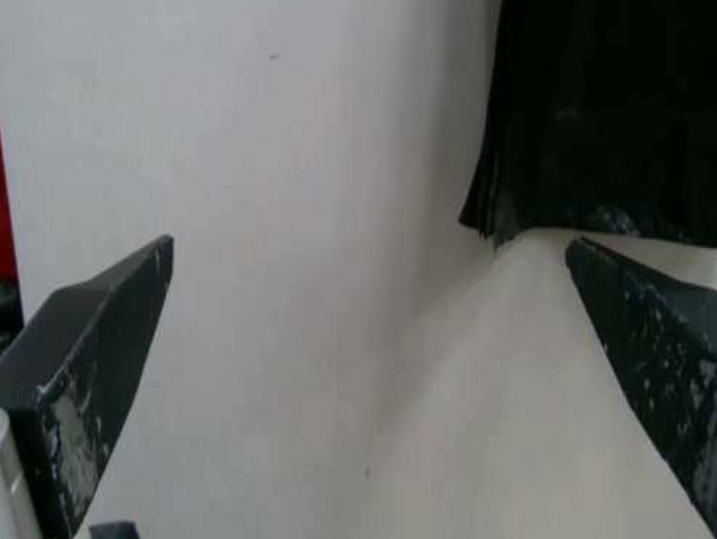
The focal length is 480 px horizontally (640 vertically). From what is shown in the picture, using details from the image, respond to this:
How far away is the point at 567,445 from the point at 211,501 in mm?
379

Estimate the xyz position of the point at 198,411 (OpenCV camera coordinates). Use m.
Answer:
(-0.169, 0.112, 0.497)

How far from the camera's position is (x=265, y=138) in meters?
0.432

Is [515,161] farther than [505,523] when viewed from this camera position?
No

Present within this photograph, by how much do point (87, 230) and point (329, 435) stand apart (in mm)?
290

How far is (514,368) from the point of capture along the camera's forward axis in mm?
486

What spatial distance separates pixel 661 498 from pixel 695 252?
0.656 ft

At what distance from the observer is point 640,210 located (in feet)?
1.357

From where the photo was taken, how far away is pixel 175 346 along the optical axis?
0.480 meters

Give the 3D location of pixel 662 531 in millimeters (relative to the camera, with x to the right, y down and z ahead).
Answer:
(320, 207, 530)

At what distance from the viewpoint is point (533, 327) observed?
476 millimetres

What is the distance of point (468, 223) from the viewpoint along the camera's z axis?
388mm

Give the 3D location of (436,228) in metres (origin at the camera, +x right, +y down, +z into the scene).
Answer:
(0.073, -0.029, 0.453)

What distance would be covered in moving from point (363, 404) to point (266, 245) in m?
0.158

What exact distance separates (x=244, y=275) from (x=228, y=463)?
16.1cm

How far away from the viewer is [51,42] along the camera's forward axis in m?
0.412

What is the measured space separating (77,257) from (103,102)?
12.2cm

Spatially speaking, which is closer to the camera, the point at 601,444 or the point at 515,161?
the point at 515,161

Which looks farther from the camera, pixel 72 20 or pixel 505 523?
pixel 505 523

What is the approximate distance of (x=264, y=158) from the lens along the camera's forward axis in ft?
1.431

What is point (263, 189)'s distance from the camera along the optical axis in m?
0.443
